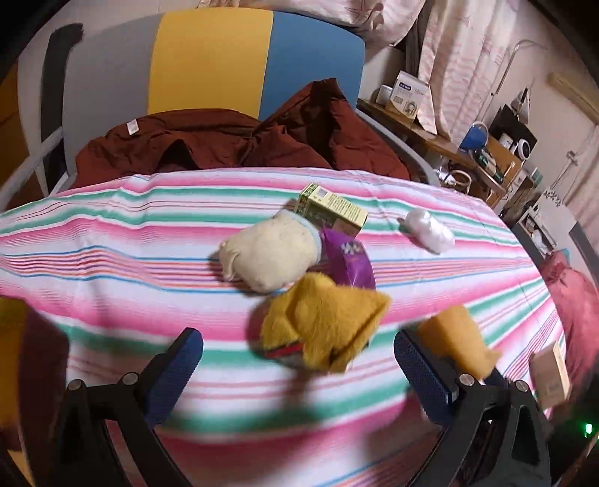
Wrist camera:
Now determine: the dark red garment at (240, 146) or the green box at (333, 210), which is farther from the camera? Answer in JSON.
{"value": "dark red garment"}

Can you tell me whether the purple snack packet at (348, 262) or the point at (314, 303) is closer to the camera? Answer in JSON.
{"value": "point at (314, 303)"}

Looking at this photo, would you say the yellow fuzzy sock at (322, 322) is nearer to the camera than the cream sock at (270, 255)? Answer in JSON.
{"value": true}

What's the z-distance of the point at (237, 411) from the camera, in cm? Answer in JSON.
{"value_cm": 11.8}

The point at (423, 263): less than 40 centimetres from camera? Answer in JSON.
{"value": true}

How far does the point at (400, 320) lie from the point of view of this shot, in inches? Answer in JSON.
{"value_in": 7.7}

